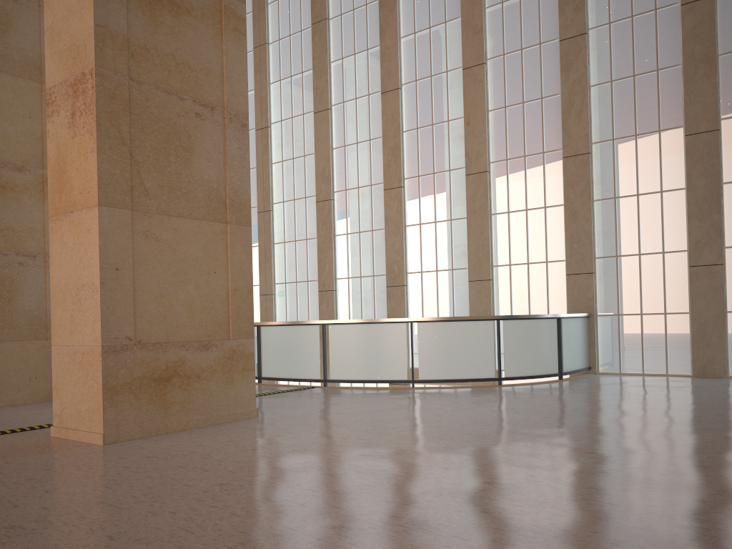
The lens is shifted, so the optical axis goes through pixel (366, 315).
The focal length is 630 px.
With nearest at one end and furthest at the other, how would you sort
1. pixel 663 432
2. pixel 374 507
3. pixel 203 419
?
pixel 374 507 → pixel 663 432 → pixel 203 419

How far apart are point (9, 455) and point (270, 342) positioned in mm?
9404

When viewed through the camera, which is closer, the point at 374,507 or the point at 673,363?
the point at 374,507

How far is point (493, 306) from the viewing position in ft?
67.0

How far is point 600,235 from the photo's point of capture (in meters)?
18.4

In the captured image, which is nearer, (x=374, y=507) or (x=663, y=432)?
(x=374, y=507)

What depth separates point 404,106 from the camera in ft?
73.7

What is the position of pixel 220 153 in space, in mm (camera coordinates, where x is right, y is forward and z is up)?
(-2578, 11211, 2882)

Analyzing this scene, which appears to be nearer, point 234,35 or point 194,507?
point 194,507

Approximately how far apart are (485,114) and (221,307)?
12942 millimetres

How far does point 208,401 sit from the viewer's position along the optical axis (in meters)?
10.8

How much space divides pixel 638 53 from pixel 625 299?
22.7ft

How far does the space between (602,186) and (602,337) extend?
14.3 feet

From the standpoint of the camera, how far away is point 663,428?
9.39m

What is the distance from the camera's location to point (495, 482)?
6554 millimetres

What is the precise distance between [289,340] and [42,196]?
7.02m

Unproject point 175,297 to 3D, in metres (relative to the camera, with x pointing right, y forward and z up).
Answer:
(-3.13, 10.38, 0.30)

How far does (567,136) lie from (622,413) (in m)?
10.7

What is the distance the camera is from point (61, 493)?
21.6 feet

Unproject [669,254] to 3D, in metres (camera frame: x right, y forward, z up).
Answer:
(8.29, 17.29, 1.69)

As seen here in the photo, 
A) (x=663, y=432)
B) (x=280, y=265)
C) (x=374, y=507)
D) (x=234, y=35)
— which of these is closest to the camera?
(x=374, y=507)

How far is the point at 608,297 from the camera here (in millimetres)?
18272

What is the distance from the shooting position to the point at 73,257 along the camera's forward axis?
973 cm
